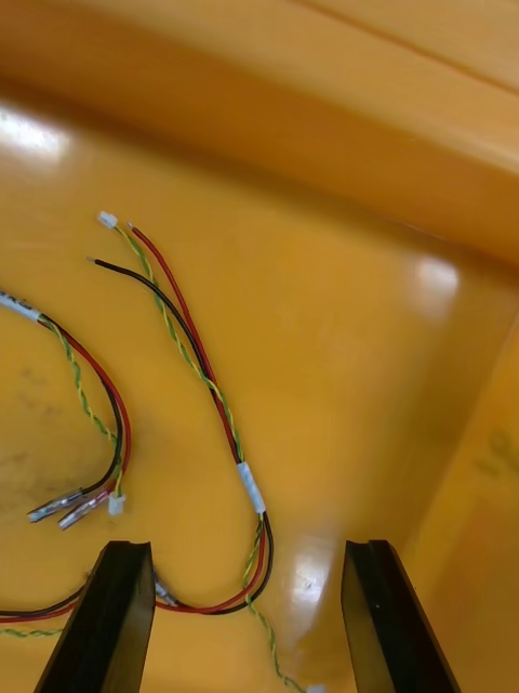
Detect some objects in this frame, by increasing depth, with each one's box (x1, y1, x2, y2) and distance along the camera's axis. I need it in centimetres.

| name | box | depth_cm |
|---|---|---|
| wire harness | [0, 291, 131, 529] | 17.0 |
| wire harness | [90, 212, 304, 693] | 18.0 |

